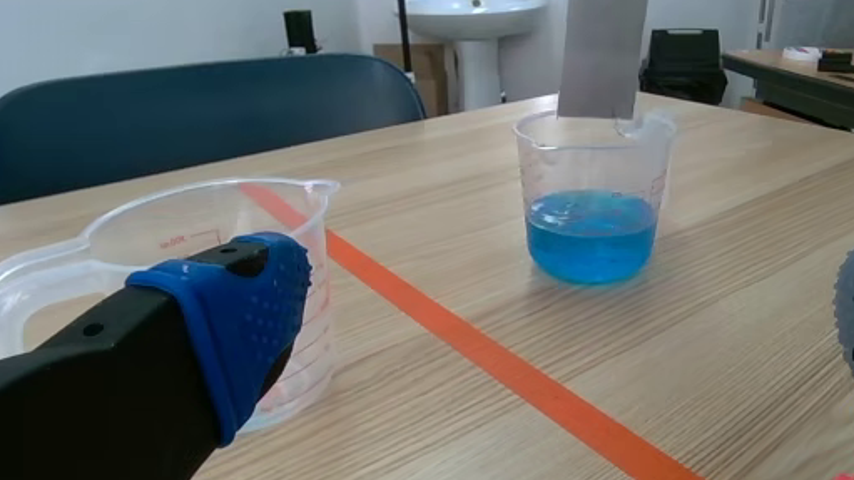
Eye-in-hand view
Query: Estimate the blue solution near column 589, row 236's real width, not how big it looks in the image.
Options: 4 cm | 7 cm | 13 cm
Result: 7 cm
